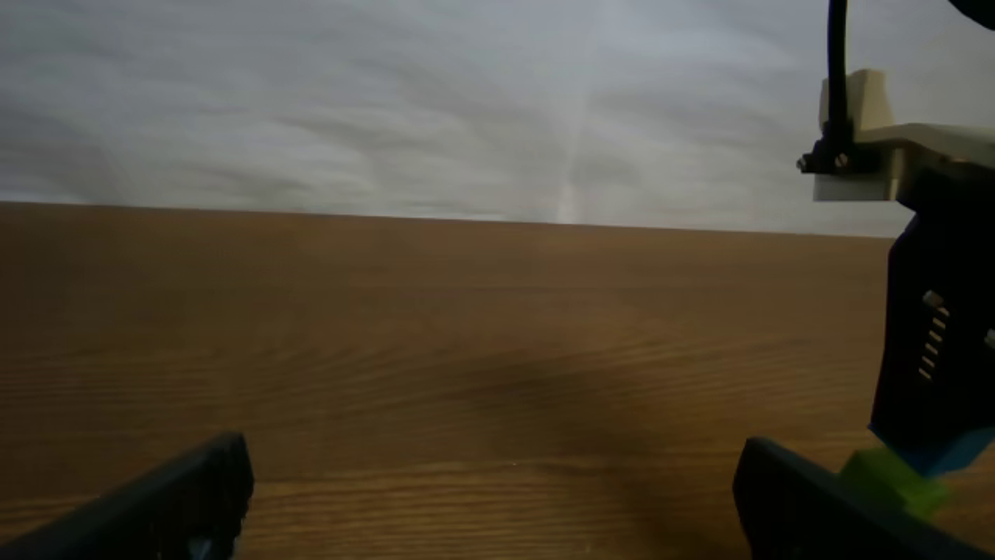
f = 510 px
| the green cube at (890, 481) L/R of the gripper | right |
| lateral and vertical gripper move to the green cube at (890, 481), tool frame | right by 7 in, down by 4 in |
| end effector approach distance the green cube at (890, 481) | 4 in |
